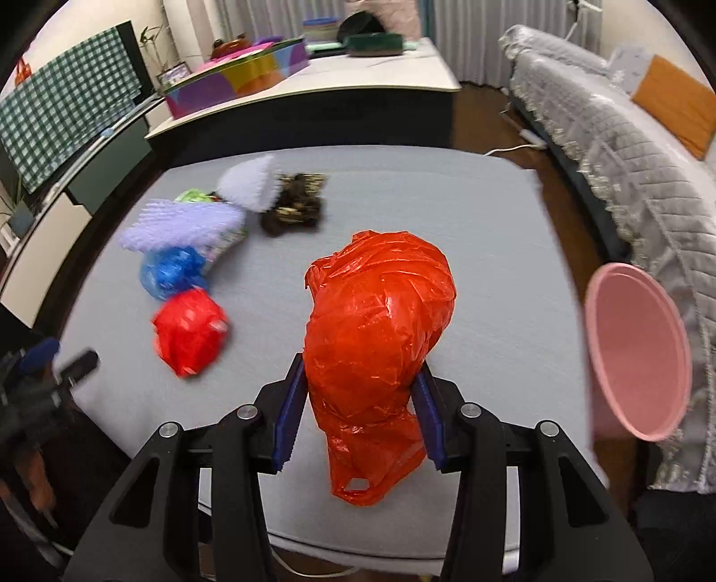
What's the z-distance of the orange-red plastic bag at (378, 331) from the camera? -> 8.8 cm
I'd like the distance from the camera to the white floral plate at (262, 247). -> not visible
